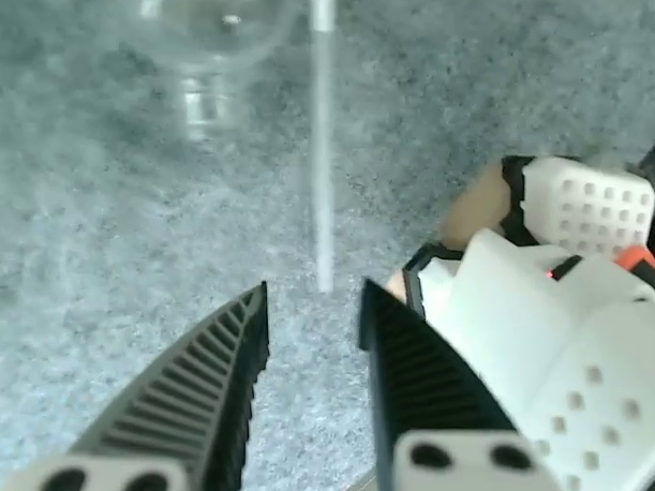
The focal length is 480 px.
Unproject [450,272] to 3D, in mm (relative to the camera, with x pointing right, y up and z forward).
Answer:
(48, -11, 188)

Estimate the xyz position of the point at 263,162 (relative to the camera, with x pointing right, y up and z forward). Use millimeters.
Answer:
(-21, 26, 154)

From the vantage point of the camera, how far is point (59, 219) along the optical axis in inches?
5.65

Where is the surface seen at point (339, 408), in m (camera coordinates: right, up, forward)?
(0.005, -0.074, 0.218)

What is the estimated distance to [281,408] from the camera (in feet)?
0.68

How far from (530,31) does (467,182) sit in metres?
0.05

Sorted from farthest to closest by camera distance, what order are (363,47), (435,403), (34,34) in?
(363,47) > (34,34) > (435,403)

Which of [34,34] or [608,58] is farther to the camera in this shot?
[608,58]

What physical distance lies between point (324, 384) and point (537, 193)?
0.12 meters

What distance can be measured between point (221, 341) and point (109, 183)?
6.7 cm

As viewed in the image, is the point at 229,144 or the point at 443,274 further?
the point at 443,274

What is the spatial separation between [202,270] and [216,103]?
5.7 cm

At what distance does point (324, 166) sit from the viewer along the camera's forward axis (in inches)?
6.33

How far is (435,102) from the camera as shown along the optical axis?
162 millimetres

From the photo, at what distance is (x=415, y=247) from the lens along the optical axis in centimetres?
18.8

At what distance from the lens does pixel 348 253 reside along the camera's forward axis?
18.0 centimetres

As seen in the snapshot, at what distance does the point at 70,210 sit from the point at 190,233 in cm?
3.5

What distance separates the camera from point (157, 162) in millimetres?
144

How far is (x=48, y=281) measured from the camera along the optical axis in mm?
152

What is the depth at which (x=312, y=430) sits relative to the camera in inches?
8.66

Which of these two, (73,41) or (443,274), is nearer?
(73,41)

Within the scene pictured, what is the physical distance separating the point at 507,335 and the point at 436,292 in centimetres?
4.0

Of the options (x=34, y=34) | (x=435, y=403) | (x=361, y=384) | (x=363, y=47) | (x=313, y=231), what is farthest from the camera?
(x=361, y=384)
